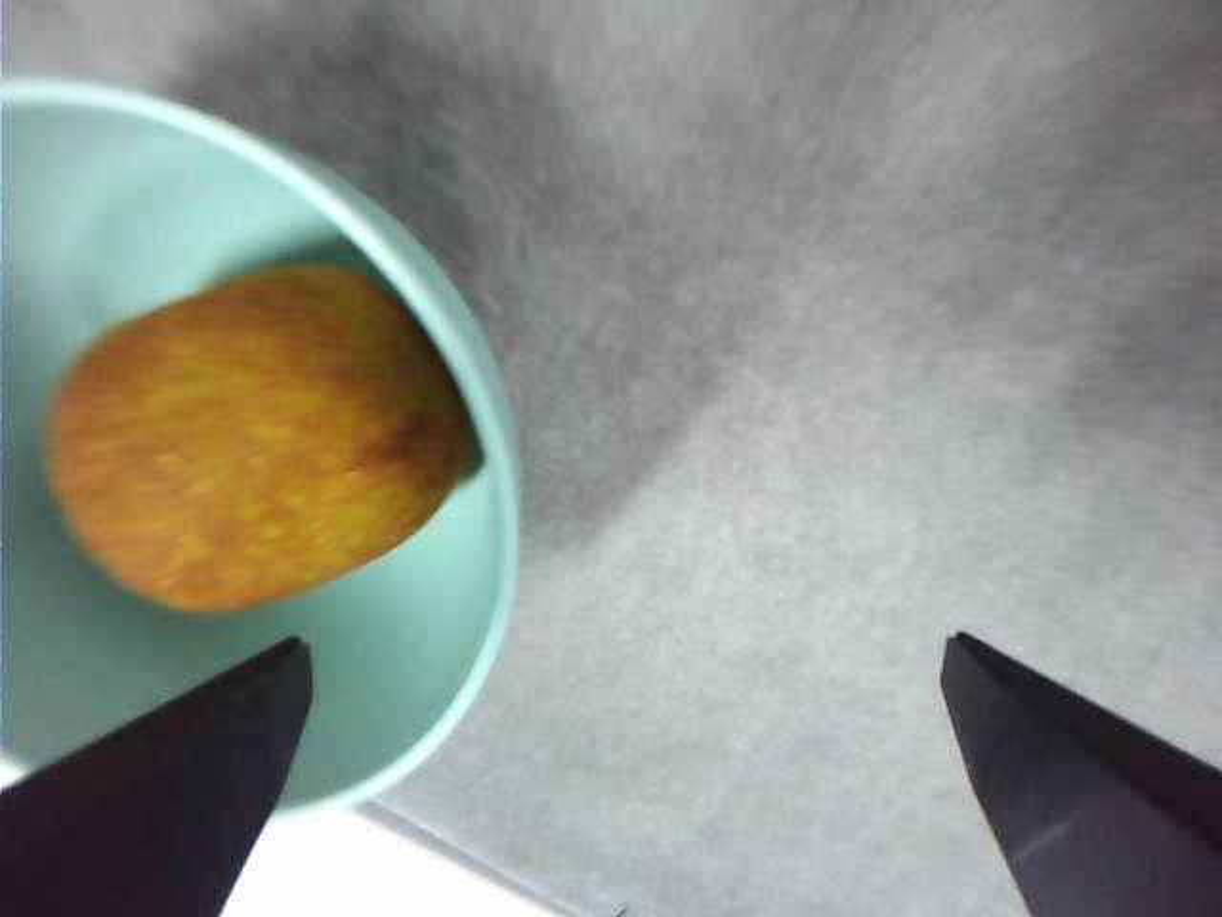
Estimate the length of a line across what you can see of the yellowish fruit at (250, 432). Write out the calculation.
Actual span: about 5.3 cm
Edge pixels: (193, 295), (316, 587)
Apparent span = sqrt((316 - 193)^2 + (587 - 295)^2) = 317 px
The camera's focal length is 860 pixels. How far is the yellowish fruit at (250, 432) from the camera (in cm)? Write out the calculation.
Depth = focal length * actual span / apparent span = 860 * 5.3 / 317 = 14.4 cm
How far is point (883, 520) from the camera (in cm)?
17.6
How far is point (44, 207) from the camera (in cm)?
13.8
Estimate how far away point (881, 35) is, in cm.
14.7
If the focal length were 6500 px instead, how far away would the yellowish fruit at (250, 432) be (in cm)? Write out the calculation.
Depth = focal length * actual span / apparent span = 6500 * 5.3 / 317 = 108.7 cm
